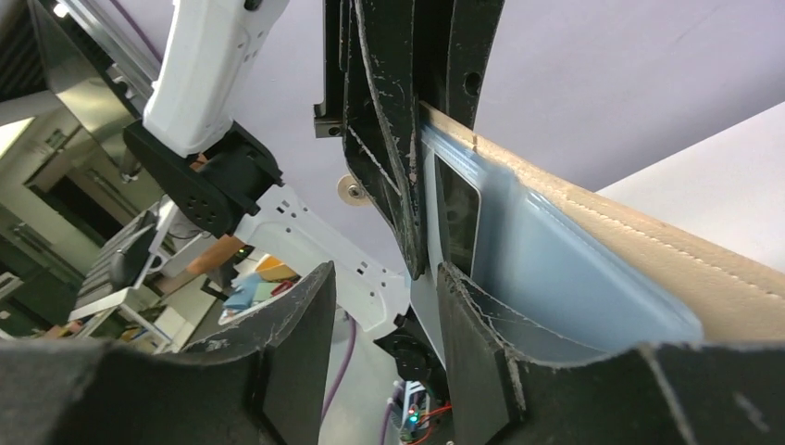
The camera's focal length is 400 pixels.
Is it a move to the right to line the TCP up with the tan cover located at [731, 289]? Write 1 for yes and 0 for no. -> 1
